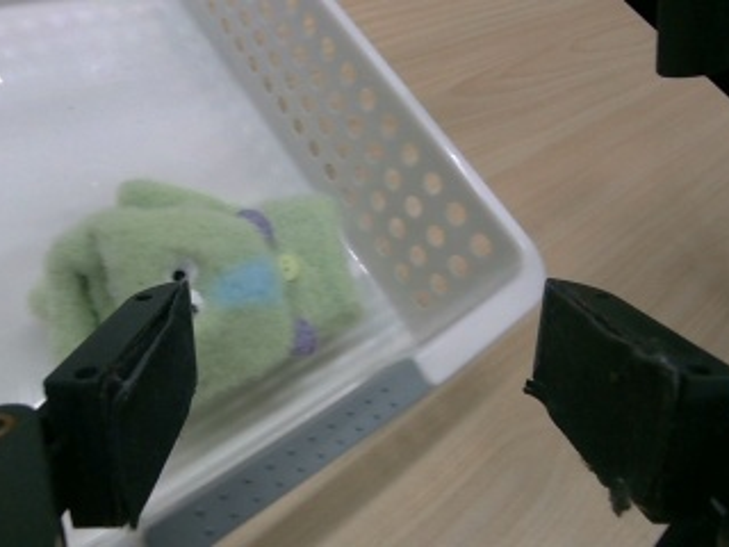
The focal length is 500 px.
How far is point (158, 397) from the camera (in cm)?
7.5
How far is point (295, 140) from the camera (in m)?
0.253
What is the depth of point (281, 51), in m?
0.235
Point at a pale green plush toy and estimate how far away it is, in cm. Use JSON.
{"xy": [256, 256], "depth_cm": 17.6}
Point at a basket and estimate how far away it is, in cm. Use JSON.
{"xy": [23, 103], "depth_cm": 23.5}
